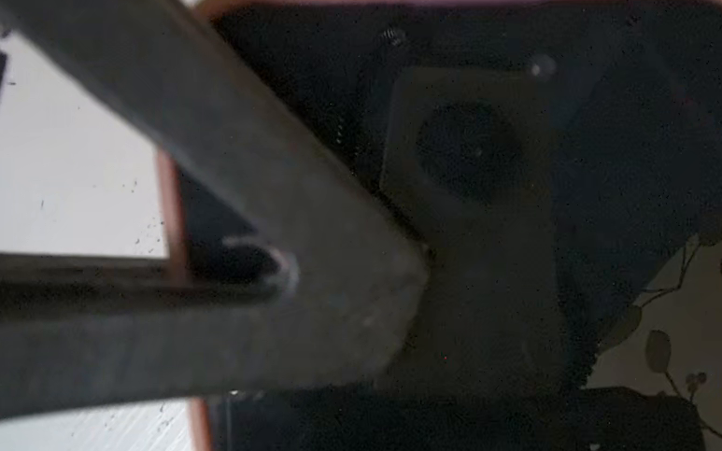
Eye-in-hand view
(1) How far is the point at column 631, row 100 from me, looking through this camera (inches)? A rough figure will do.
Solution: 3 inches
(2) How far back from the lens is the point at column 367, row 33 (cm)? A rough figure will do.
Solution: 8 centimeters
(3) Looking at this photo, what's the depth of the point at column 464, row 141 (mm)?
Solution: 79 millimeters
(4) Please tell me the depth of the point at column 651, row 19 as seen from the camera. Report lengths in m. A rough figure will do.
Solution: 0.07 meters
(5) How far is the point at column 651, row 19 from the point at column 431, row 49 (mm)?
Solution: 26 millimeters
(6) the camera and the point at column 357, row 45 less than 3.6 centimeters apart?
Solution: no
